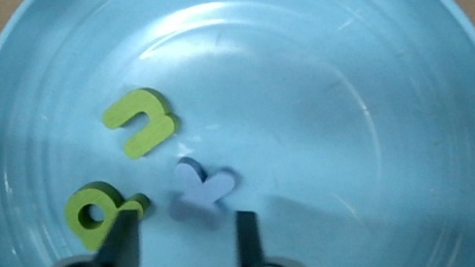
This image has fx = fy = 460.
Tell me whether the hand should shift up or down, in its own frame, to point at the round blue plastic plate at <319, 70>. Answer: Up
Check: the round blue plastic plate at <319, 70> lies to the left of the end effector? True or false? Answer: False
